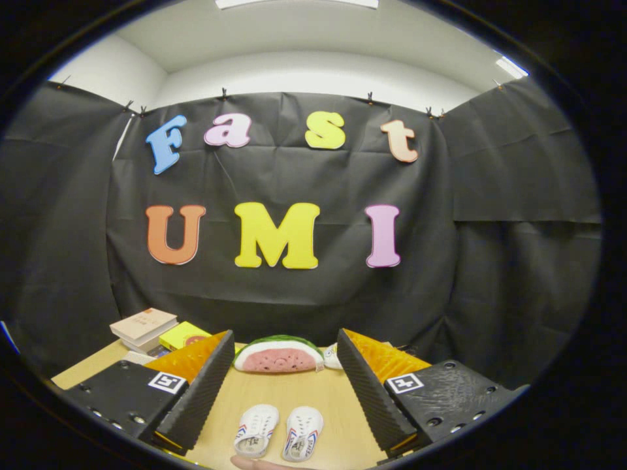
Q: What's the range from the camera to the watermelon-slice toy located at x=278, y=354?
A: 52.9 cm
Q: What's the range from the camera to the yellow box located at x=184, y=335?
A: 54.2 cm
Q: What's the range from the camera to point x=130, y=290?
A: 70.3 cm
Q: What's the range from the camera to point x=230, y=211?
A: 74.3 cm
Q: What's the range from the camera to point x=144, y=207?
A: 71.7 cm
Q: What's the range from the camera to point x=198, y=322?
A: 75.1 cm
